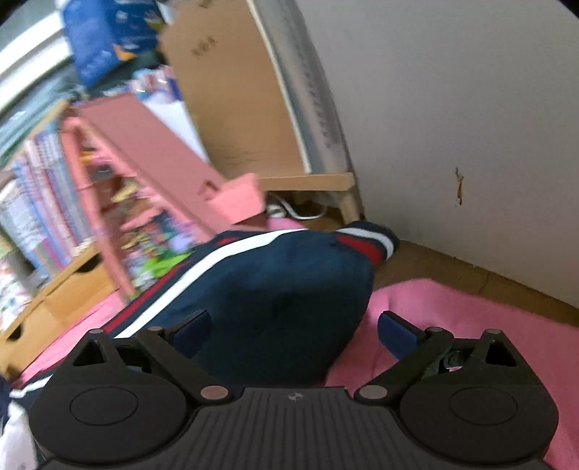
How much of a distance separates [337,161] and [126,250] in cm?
22.8

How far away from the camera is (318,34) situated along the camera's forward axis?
167 millimetres

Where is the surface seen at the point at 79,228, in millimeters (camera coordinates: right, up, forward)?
(-360, 36, 348)

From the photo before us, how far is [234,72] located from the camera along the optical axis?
243mm

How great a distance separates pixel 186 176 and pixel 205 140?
0.435 feet

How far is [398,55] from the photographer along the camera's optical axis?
5.37 inches

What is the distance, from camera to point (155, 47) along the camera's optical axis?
0.292 metres

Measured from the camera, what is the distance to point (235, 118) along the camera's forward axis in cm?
28.3

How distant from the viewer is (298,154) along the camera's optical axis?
0.842 feet

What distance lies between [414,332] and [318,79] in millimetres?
210

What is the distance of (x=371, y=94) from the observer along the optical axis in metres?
0.176

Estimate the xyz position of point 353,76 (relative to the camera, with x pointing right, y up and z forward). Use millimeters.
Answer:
(45, 134, 176)

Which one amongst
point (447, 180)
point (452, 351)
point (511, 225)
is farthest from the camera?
point (447, 180)

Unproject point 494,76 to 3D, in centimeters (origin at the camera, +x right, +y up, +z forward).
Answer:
(10.9, 9.6, 9.6)

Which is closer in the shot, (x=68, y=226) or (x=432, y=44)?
(x=432, y=44)

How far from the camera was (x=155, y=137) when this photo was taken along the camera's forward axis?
21.9 centimetres

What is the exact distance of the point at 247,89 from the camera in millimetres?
248

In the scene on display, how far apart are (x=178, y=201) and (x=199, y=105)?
0.601 feet

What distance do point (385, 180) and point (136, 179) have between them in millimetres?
204

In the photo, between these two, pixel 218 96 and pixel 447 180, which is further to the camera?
pixel 218 96

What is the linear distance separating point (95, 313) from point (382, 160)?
0.449 meters

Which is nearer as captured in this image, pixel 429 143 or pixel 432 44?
pixel 432 44

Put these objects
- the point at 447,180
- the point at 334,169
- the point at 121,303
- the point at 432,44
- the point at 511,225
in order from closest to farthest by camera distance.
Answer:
the point at 432,44
the point at 511,225
the point at 447,180
the point at 334,169
the point at 121,303
